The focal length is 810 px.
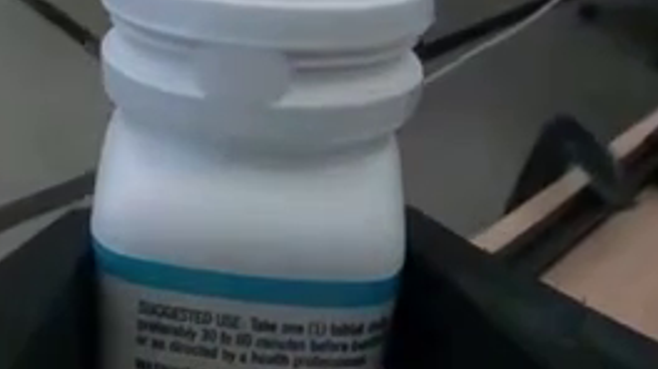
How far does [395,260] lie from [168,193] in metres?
0.025

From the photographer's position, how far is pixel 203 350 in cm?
8.8

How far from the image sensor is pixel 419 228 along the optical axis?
0.102m

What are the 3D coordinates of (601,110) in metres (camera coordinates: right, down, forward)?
(0.787, -0.225, 2.571)

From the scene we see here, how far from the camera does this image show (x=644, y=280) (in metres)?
0.505

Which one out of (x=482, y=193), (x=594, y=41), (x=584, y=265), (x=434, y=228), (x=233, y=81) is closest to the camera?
(x=233, y=81)

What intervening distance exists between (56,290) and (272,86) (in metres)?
0.029

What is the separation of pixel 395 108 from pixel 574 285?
0.424 m

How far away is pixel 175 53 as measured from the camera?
77 millimetres

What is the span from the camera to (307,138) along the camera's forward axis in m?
0.080

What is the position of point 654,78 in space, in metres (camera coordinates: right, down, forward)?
(1.030, -0.352, 2.834)

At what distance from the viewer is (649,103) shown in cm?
268.5

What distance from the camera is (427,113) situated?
92.22 inches

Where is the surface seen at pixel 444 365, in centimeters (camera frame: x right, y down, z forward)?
(1.1, 1.9, 9.0)

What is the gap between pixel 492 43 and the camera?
9.207 ft

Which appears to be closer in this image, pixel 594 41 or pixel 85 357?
pixel 85 357

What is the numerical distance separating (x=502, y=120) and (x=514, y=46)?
0.527 meters

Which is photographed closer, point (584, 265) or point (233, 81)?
point (233, 81)

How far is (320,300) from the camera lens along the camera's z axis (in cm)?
8.6

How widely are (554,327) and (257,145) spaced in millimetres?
31

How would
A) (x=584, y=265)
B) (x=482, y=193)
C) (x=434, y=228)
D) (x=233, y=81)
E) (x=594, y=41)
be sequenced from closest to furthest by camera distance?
(x=233, y=81) < (x=434, y=228) < (x=584, y=265) < (x=482, y=193) < (x=594, y=41)

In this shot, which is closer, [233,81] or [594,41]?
[233,81]
